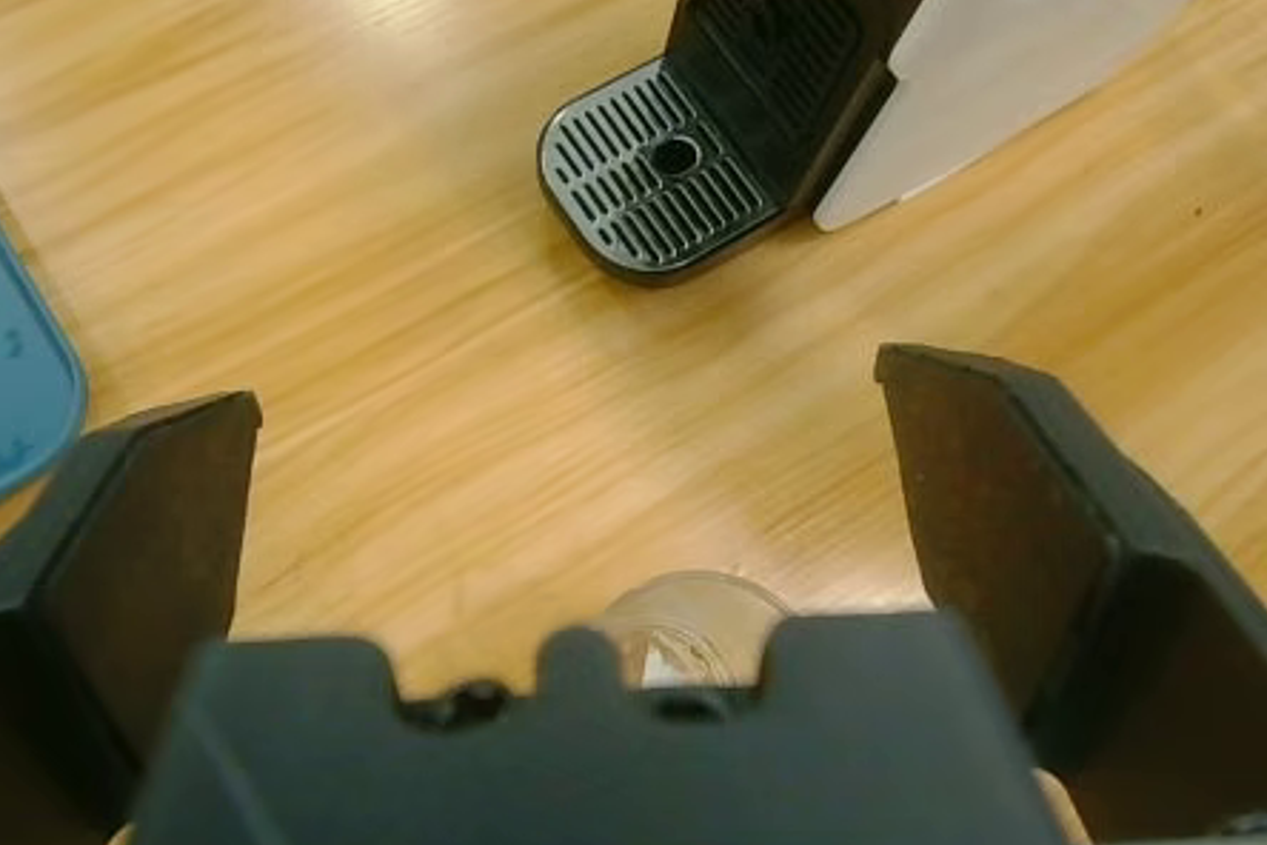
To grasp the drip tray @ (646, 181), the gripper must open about 3 in.
